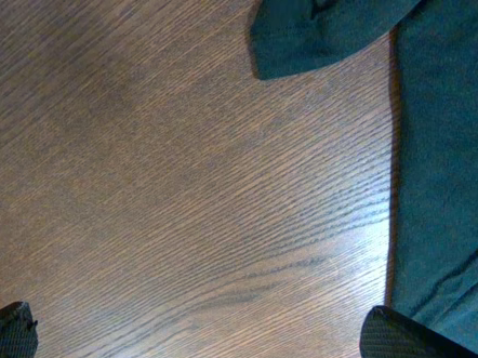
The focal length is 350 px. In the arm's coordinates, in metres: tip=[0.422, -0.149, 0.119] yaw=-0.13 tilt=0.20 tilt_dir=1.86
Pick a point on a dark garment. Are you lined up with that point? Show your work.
Dark garment: pixel (472, 43)
Going straight down, the gripper lands at: (216, 201)
Gap right in the picture ≈ 0.130 m
Gap up in the picture ≈ 0.091 m
Picture right, in the arm's axes = (cos(yaw), sin(yaw)) = (cos(-0.13), sin(-0.13)) = (0.992, -0.130)
Picture up, in the arm's axes = (-sin(yaw), cos(yaw)) = (0.130, 0.992)
Move = gap right × picture right + gap up × picture up = 0.130 × (0.992, -0.130) + 0.091 × (0.130, 0.992) = (0.141, 0.073) m
Target = tip + move = (0.422, -0.149) + (0.141, 0.073) = (0.563, -0.076) m
Length of the move = √(0.141² + 0.073²) = 0.159 m
Lined up (within 0.02 m)? 0.159 ≥ 0.02, so no
